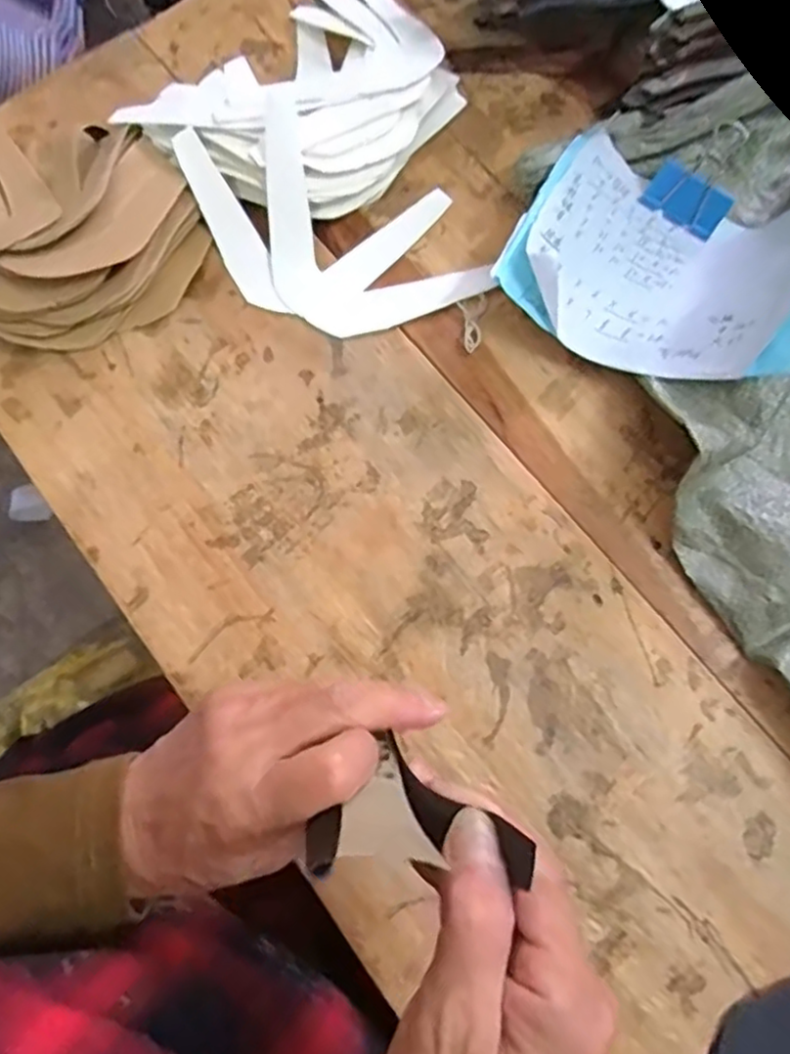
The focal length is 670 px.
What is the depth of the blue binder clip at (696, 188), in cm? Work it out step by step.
Edge pixels: (736, 120), (672, 224)
Real size ≈ 7.9 cm
Size in the image = sqrt((736 - 672)^2 + (224 - 120)^2) = 122 px
Depth = focal length * real size / size in the image = 670 * 7.9 / 122 = 43.4 cm
